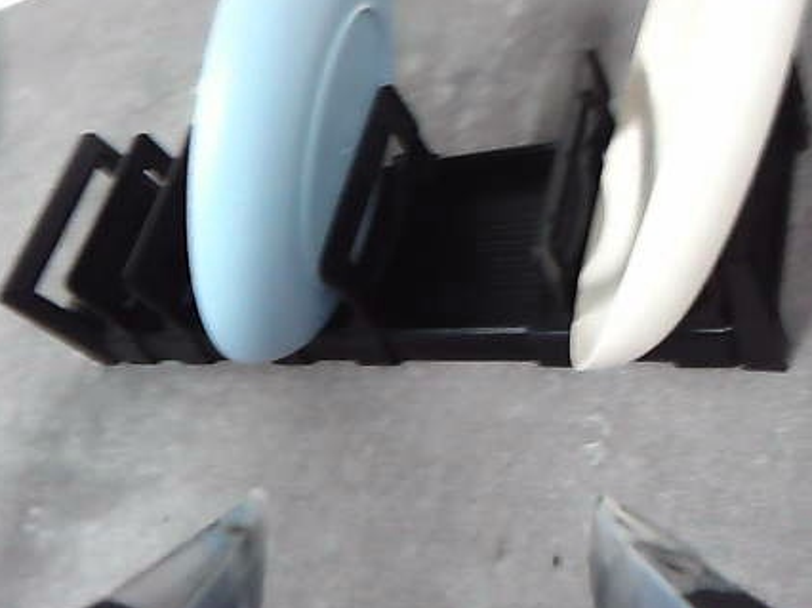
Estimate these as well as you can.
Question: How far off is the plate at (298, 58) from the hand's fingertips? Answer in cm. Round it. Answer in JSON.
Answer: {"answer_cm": 21}

